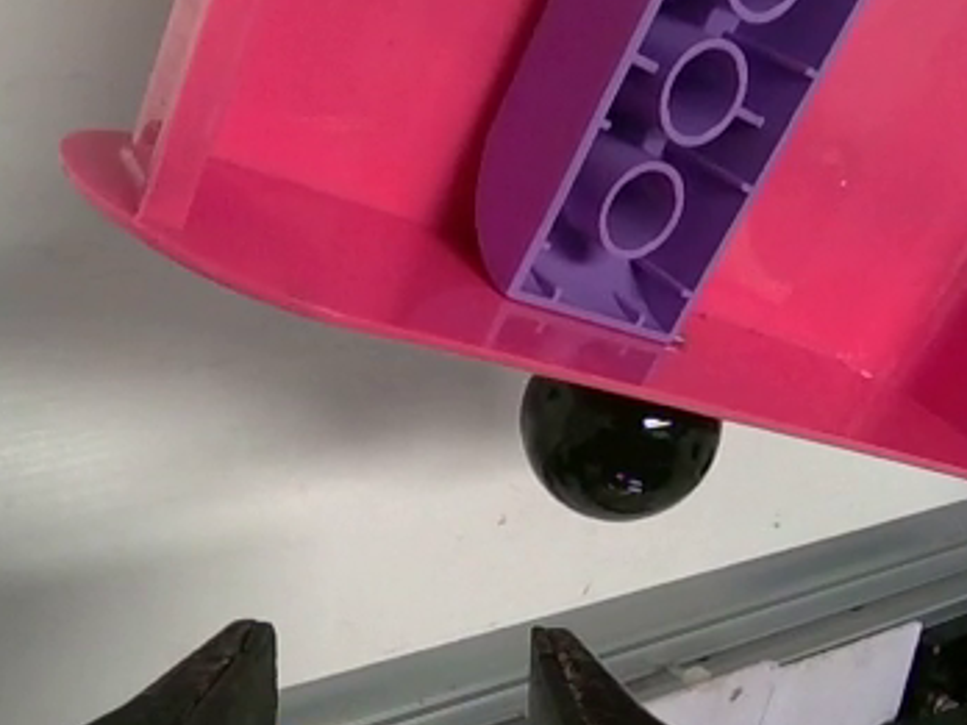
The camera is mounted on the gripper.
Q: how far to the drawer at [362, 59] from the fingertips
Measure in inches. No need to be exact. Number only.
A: 3
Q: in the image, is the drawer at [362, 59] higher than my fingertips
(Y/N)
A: Y
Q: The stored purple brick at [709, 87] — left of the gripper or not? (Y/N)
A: N
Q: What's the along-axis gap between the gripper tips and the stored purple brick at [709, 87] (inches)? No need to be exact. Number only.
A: 2
